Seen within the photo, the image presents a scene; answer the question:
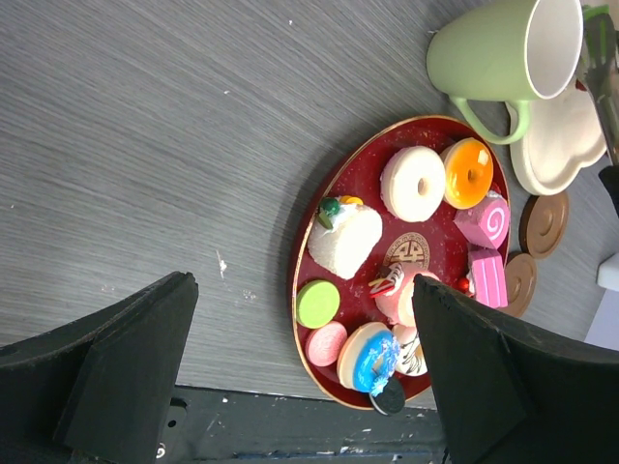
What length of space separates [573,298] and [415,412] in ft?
1.299

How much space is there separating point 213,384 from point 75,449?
0.248 meters

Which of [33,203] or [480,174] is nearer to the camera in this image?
[33,203]

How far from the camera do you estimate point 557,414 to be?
0.211 feet

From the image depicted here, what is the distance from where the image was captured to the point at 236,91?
0.869ft

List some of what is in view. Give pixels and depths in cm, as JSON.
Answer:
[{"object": "orange donut", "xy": [466, 171], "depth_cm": 36.9}, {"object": "white donut", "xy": [414, 185], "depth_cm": 33.4}, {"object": "blue donut", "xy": [371, 355], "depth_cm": 34.2}]

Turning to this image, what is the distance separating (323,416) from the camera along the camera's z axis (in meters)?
0.387

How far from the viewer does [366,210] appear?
29.7cm

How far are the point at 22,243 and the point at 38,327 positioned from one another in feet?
0.177

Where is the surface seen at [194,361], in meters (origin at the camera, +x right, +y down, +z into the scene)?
(-0.090, 0.099, 0.295)

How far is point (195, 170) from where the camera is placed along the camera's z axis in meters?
0.262

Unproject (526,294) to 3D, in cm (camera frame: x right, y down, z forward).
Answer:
(31.2, 8.7, 54.4)

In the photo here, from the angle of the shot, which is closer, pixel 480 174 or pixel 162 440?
pixel 162 440

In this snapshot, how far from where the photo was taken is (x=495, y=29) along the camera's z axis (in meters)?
0.284

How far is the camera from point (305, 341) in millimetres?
342

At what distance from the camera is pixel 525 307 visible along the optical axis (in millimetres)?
549

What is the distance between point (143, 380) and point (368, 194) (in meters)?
0.277

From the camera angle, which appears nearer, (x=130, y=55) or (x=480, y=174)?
(x=130, y=55)
